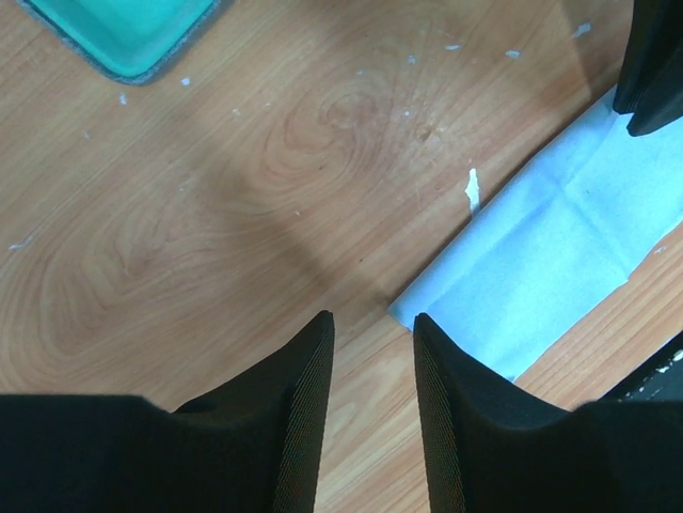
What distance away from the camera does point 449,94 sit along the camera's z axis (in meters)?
0.15

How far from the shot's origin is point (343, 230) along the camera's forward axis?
0.16 metres

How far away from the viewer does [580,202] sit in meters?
0.17

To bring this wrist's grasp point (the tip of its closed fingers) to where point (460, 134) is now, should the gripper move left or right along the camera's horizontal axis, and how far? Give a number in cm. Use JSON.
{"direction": "right", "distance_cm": 3.0}

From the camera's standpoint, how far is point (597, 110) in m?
0.16

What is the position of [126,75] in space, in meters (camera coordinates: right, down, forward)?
(-0.053, -0.045, 0.118)

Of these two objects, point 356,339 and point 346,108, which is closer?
point 346,108

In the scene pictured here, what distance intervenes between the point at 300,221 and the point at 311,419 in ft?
0.25

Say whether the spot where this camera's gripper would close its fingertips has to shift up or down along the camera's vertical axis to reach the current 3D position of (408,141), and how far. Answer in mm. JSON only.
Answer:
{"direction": "up", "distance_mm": 58}

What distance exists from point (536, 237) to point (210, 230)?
0.12 meters

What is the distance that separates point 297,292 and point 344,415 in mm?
55

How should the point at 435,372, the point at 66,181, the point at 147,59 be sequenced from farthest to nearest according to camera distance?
the point at 66,181, the point at 147,59, the point at 435,372

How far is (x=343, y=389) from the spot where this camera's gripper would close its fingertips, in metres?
0.04

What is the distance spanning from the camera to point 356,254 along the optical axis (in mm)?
160

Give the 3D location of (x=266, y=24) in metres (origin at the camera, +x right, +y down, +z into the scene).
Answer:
(-0.021, -0.067, 0.135)

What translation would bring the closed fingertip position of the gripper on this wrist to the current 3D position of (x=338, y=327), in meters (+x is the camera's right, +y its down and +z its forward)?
(-0.010, 0.006, 0.018)

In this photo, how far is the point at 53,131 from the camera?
135 mm

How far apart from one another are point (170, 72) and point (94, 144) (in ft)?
0.10

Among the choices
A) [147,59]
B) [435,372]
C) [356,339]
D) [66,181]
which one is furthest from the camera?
[356,339]

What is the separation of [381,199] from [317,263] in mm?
31

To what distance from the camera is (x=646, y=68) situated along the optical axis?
0.399ft

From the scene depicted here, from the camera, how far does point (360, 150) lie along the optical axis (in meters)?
0.15

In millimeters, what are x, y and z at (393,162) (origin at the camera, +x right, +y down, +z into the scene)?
(17, -31, 153)

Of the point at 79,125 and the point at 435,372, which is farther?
the point at 79,125

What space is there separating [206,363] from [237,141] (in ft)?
0.25

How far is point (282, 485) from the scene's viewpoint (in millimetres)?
66

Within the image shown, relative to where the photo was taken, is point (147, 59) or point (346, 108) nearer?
point (147, 59)
